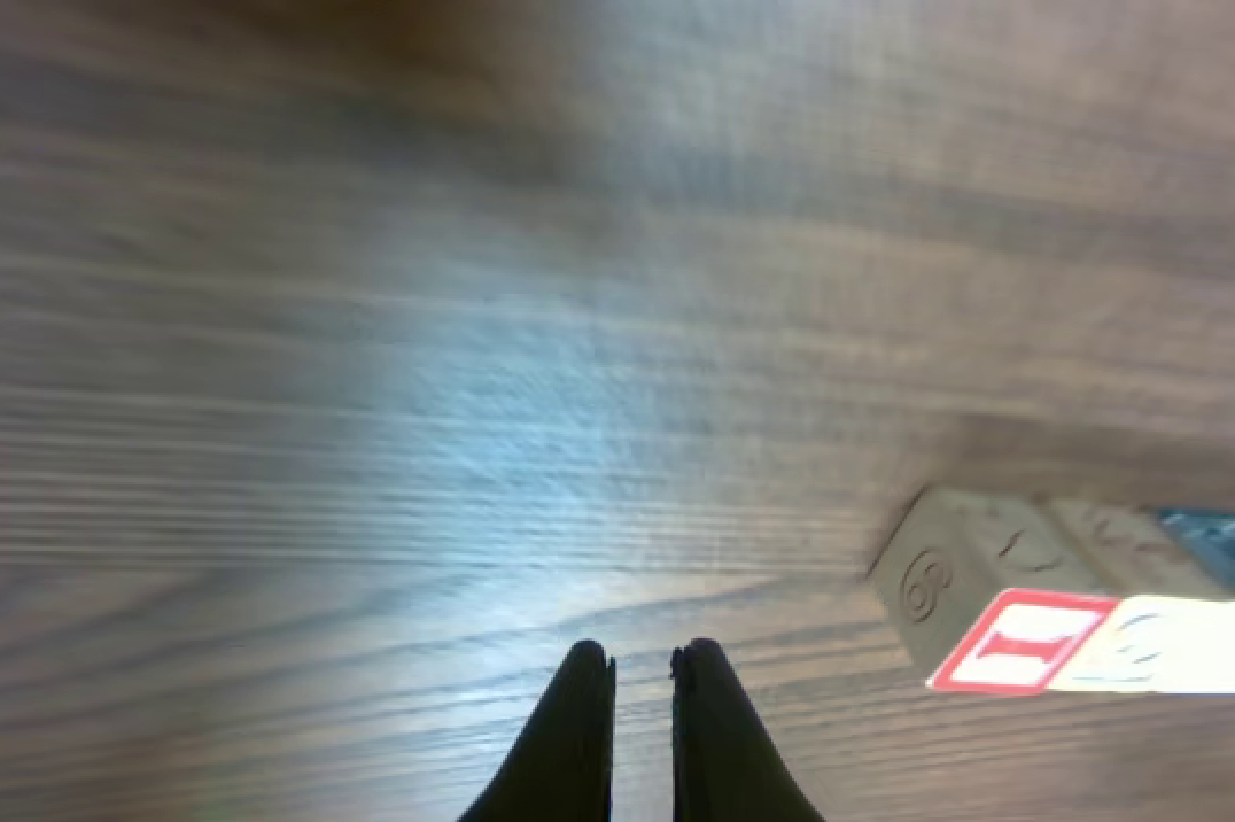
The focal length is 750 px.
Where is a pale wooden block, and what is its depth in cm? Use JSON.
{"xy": [995, 598], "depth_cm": 13.8}
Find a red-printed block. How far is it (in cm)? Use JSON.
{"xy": [1031, 630], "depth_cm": 14.3}
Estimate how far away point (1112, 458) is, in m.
0.163
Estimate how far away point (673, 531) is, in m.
0.156
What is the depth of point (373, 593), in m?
0.153
